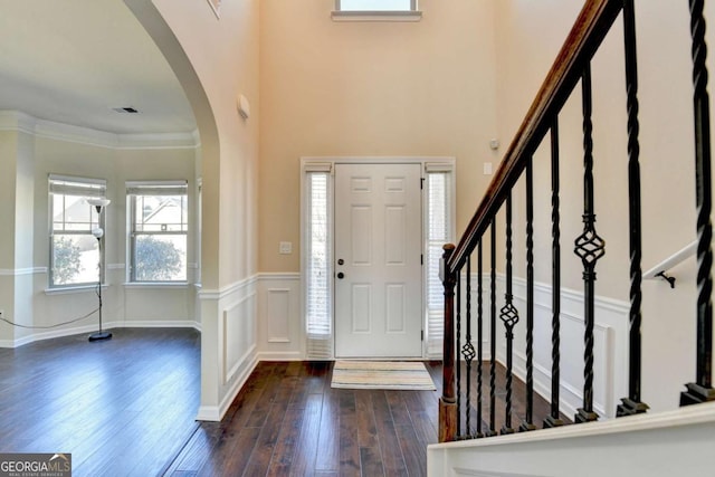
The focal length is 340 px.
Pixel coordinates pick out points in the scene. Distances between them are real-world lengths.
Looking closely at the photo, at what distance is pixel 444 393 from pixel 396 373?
1724 mm

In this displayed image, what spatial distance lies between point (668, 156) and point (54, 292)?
6138mm

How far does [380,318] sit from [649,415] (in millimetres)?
3128

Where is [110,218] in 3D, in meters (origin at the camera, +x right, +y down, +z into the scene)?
(-3.47, -0.28, 4.83)

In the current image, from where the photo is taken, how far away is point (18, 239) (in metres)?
4.07

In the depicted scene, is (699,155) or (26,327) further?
(26,327)

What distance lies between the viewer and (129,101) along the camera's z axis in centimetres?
377

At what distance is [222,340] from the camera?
99.3 inches

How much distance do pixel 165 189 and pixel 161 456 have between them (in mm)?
3799

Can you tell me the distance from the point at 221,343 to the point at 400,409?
1410mm

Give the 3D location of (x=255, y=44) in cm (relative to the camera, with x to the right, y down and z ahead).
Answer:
(-102, -194, 343)

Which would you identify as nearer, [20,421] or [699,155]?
[699,155]

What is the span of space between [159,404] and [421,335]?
2400 millimetres

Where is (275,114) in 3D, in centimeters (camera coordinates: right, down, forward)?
(-85, -129, 357)

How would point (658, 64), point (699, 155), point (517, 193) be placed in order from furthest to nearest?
point (517, 193), point (658, 64), point (699, 155)

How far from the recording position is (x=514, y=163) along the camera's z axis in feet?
3.14

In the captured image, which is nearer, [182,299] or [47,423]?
[47,423]

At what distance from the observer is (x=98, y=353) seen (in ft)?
12.4

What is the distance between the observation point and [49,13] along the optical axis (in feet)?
7.86

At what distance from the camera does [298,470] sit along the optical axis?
1896 millimetres

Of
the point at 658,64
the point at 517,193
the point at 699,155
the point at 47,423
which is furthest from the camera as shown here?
the point at 517,193

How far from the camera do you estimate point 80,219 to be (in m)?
4.65

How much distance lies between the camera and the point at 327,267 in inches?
140
